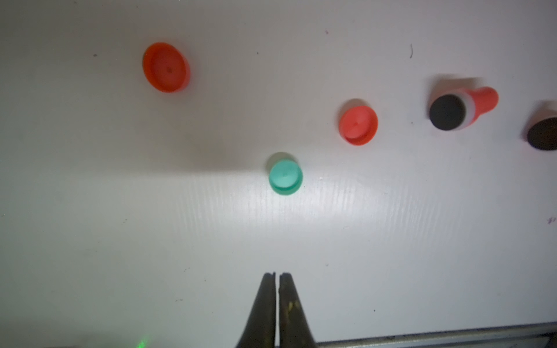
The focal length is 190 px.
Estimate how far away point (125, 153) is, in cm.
14.1
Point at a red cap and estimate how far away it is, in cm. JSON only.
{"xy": [165, 63], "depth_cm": 12.4}
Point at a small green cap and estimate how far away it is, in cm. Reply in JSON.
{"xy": [285, 174], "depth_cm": 15.2}
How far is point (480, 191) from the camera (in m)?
0.171
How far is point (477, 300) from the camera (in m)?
0.213
